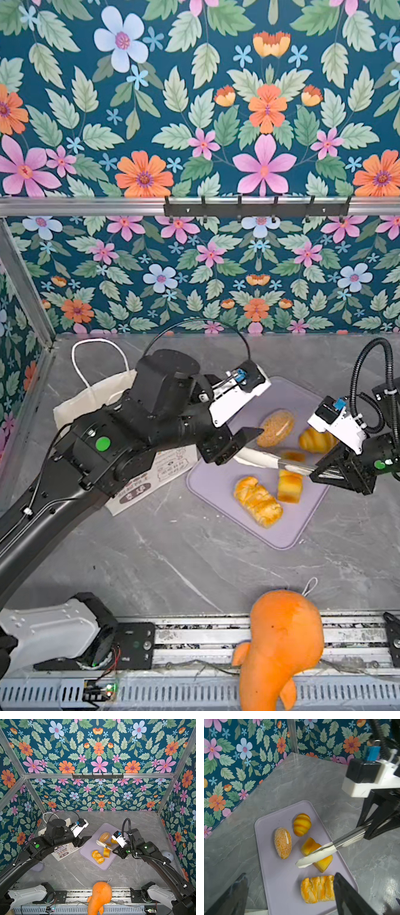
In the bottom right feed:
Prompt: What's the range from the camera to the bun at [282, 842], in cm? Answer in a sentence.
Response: From where the picture was taken, the bun at [282, 842] is about 41.3 cm away.

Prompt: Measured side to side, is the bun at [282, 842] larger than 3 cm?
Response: Yes

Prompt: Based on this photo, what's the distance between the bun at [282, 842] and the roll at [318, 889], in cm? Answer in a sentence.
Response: The segment joining the bun at [282, 842] and the roll at [318, 889] has a length of 16.6 cm.

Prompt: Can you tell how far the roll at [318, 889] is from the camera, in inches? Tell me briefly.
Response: The roll at [318, 889] sits 12.9 in from the camera.

